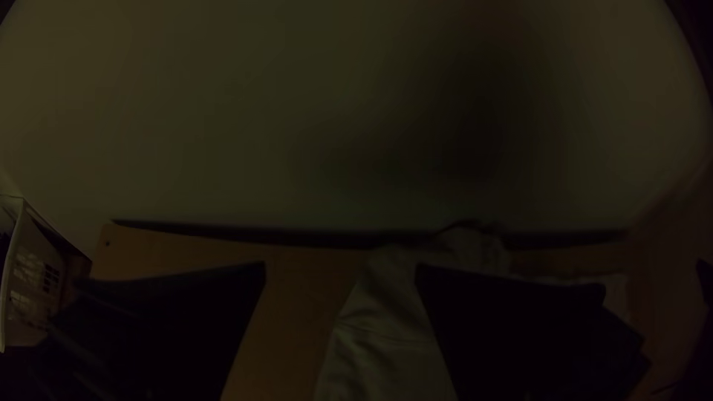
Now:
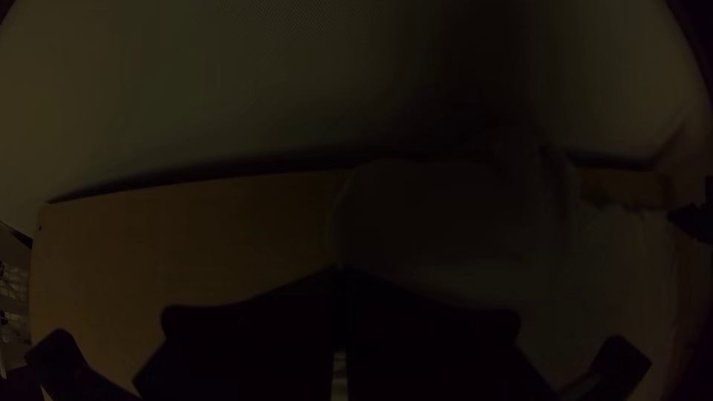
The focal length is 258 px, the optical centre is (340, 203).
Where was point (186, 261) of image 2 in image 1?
[269, 291]
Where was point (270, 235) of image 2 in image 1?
[323, 281]
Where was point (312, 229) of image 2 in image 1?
[346, 280]
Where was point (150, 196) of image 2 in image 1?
[239, 247]
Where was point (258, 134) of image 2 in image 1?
[317, 223]
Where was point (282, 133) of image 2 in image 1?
[332, 224]
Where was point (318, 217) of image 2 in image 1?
[349, 275]
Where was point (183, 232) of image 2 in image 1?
[267, 274]
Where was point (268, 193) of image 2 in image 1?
[322, 258]
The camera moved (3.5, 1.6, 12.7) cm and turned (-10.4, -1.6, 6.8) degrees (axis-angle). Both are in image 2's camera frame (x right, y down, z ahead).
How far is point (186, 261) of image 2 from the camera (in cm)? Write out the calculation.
In image 1: (269, 291)
Lens distortion: too large to triangulate
Depth ≈ 13.0 cm
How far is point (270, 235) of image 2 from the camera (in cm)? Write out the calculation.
In image 1: (323, 281)
Lens distortion: small
Without the rotation = (323, 281) rotated by (10.4, 1.6, -6.8) degrees = (337, 233)
Parallax in x = 337 − 270 = 67 px
Pixels from centre = 337 − 340 = -3 px
Depth = (focal length × move right − pixels from centre × move ahead) ÷ parallax = (258 × 3.5 − (-3) × 12.7) ÷ 67 = (903 − (-38.1)) ÷ 67 = 941.1 ÷ 67 = 14.0 cm
